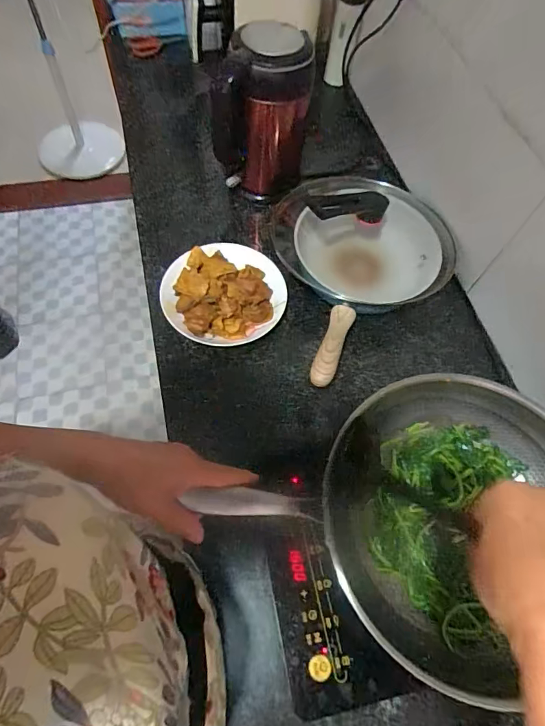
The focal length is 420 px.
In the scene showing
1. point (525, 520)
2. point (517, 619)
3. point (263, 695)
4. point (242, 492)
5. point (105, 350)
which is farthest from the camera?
point (105, 350)

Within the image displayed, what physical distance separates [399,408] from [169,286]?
418 mm

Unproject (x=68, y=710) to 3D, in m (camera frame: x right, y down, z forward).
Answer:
(-0.104, 0.177, 0.214)

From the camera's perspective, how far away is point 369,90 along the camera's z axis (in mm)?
1078

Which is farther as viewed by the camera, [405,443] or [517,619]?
[405,443]

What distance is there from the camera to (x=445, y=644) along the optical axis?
0.444 meters

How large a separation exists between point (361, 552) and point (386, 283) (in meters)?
0.504

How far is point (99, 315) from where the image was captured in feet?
5.813

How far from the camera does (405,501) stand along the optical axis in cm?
51.6

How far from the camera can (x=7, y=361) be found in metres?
1.578

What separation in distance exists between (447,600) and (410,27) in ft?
3.514

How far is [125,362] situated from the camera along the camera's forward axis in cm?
155.6

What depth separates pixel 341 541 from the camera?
0.491 metres

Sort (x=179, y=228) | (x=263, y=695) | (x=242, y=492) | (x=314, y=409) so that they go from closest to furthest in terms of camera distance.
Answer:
1. (x=242, y=492)
2. (x=263, y=695)
3. (x=314, y=409)
4. (x=179, y=228)

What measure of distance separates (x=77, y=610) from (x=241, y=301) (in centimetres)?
49.0

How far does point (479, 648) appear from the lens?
17.25 inches

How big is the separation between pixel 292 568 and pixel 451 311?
51.8cm

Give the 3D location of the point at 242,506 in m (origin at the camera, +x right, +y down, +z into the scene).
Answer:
(-0.030, 0.143, 0.419)

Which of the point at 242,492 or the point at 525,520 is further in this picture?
the point at 242,492

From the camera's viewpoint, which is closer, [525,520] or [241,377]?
[525,520]

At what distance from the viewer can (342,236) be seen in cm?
79.8

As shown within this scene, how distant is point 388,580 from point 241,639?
0.637 ft

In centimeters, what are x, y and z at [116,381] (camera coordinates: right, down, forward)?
(-58.5, 7.1, 156.8)
